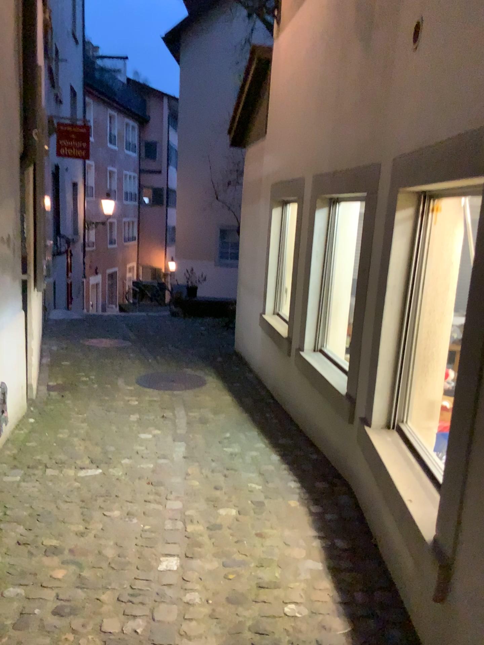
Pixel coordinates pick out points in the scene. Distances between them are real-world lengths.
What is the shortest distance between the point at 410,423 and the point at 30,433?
2.48 m

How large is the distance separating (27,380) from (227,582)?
2567 mm

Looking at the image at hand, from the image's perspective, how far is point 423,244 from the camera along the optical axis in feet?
8.23

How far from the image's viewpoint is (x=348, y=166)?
10.4 ft

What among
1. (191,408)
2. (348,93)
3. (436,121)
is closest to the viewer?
(436,121)

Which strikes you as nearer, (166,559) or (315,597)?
(315,597)

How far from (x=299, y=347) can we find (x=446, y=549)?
2.61m

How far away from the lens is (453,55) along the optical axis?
1770 mm

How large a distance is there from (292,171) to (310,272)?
939 mm

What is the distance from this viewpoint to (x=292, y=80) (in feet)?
14.8

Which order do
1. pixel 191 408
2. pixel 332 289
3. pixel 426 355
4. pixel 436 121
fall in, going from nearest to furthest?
pixel 436 121, pixel 426 355, pixel 332 289, pixel 191 408

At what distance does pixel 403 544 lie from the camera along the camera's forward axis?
1.99m

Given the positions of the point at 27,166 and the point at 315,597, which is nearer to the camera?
the point at 315,597

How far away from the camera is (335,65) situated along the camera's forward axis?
11.1ft

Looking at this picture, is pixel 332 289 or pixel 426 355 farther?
pixel 332 289

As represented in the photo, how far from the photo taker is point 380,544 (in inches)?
91.5

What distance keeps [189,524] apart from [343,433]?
1.08 m

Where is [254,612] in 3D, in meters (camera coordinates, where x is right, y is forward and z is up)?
(0.05, 1.90, -1.07)

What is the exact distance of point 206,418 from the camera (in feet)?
13.4

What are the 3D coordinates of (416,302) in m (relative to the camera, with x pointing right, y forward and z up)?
(0.85, 2.56, 0.06)

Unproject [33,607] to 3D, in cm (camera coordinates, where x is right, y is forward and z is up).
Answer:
(-75, 189, -105)

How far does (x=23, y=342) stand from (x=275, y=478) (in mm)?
2158

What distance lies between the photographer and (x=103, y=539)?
2342mm
